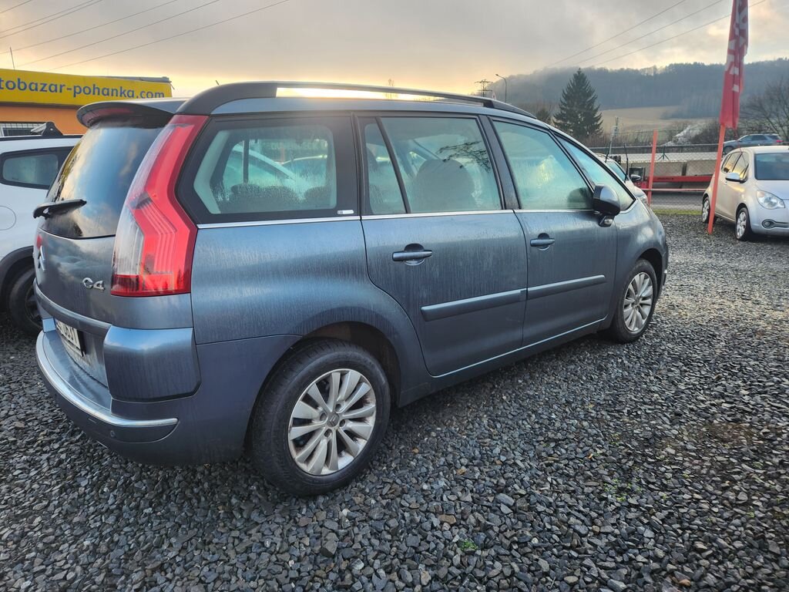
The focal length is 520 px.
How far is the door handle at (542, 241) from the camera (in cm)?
294.8
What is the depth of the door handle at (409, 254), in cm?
232.8
